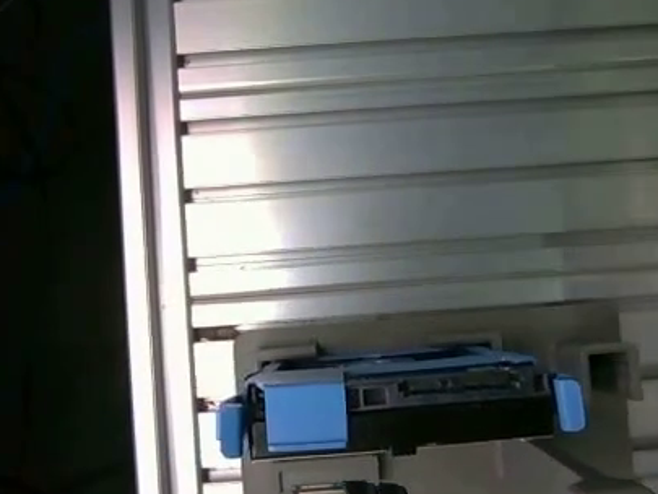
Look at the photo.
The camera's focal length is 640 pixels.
- Estimate the distance from the camera to the spot at pixel x=655, y=345.
- 36.3 centimeters.
- Determine whether the spot at pixel x=517, y=65 is positioned at a distance of less than 91 centimeters from the camera. Reply YES or NO.
- YES
- Is it the spot at pixel x=540, y=93 or the spot at pixel x=316, y=424 that's closer to the camera?
- the spot at pixel x=316, y=424
- I'd like the distance from the camera to the spot at pixel x=424, y=483.
- It's 35.0 centimeters away.
